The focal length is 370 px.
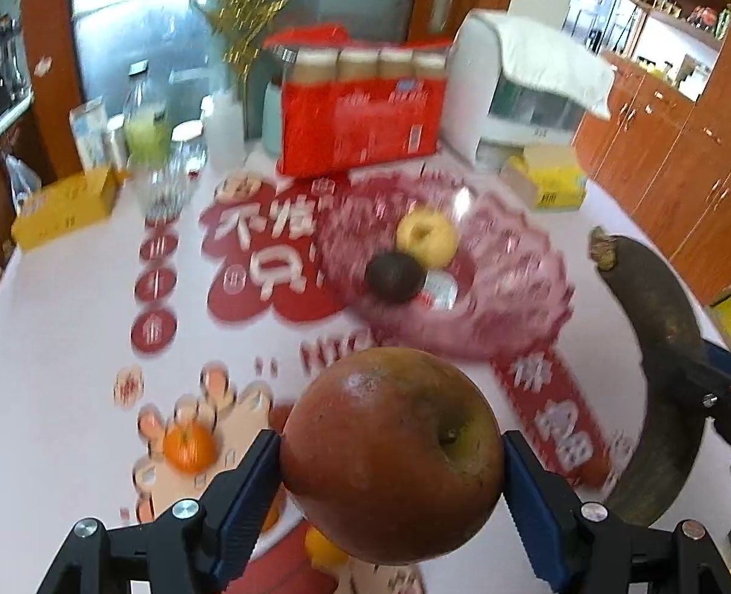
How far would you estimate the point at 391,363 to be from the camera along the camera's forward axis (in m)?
0.097

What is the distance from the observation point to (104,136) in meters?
0.451

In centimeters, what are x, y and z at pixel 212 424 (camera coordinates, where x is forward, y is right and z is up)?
(28.9, -13.4, -10.7)

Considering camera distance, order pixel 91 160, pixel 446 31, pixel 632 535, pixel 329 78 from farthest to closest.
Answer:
1. pixel 446 31
2. pixel 91 160
3. pixel 329 78
4. pixel 632 535

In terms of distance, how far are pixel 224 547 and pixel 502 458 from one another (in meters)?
0.078

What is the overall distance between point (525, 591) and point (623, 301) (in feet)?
0.832

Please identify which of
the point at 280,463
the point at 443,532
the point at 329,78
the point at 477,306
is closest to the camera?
the point at 443,532

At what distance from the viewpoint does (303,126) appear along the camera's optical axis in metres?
0.475

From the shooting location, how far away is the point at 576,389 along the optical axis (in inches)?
13.81

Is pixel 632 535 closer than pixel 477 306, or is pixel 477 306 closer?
pixel 632 535

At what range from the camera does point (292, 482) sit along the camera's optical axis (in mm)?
90

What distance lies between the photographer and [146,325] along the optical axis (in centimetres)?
34.7

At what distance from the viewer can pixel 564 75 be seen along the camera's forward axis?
47.8 centimetres

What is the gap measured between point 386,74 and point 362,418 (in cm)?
54.8

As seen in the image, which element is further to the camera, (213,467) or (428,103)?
(428,103)

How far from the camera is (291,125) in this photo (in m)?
0.476

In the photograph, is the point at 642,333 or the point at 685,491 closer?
the point at 642,333

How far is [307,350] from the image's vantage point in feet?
1.148

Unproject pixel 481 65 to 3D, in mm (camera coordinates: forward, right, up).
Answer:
(495, 178, 382)

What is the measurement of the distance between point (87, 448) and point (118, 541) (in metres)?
0.290

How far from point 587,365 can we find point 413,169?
41.5 centimetres

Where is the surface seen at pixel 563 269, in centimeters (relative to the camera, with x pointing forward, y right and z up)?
(37.1, 21.8, 3.5)

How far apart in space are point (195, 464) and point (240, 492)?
20.9 cm
